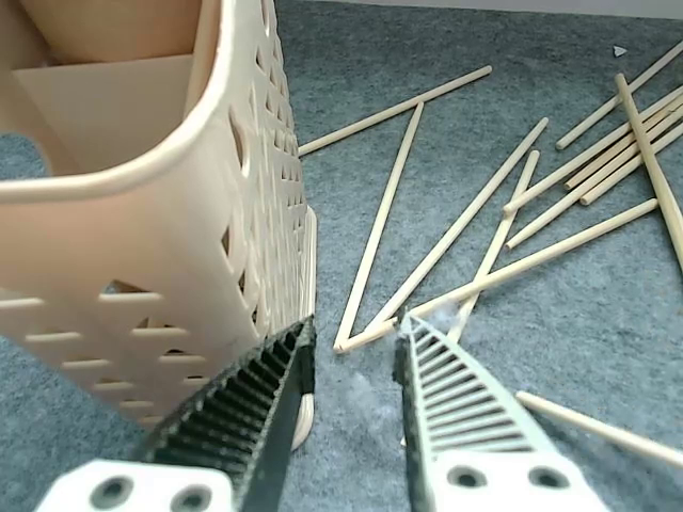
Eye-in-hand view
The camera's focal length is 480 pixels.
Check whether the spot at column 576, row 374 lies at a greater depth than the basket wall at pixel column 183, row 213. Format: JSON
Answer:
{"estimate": true}
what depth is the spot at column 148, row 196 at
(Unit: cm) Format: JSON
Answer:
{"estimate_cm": 8.6}
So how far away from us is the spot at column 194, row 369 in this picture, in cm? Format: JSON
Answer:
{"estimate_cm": 14.4}
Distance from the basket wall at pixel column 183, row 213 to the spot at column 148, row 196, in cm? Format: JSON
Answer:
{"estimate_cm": 0.8}
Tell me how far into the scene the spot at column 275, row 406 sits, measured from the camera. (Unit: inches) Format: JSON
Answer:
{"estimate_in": 3.9}
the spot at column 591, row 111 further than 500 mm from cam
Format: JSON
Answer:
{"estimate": false}
